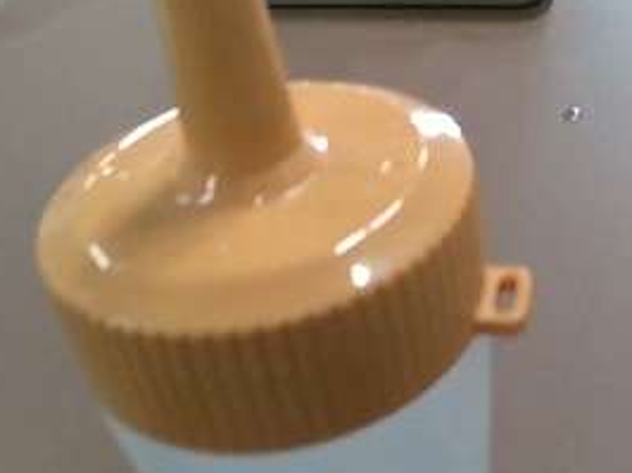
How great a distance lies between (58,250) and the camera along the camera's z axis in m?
0.105

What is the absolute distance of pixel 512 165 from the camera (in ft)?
1.279

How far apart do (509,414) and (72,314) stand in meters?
0.202

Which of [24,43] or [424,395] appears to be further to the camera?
[24,43]

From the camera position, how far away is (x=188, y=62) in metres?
0.100

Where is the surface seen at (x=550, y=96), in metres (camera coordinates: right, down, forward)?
(0.112, -0.067, 0.432)

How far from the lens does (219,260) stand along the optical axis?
0.095 meters

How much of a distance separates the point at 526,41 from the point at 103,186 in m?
0.408

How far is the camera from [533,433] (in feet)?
0.890

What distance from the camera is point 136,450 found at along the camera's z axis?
0.112 metres

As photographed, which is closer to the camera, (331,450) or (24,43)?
(331,450)

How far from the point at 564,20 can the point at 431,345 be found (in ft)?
1.430

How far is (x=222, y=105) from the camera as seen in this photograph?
3.97 inches

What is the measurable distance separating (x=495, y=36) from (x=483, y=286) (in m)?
0.410

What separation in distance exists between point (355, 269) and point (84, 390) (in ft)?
0.817

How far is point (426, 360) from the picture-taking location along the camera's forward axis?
0.327ft

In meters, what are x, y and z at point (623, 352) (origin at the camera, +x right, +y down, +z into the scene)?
(0.100, 0.038, 0.291)

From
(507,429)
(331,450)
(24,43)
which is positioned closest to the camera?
(331,450)

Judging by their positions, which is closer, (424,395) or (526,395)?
(424,395)

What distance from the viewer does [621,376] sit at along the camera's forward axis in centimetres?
28.2

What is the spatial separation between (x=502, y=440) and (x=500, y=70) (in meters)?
0.243

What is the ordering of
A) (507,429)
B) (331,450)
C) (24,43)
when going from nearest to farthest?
1. (331,450)
2. (507,429)
3. (24,43)

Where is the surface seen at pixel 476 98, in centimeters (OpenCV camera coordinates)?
(7.8, -6.6, 44.1)
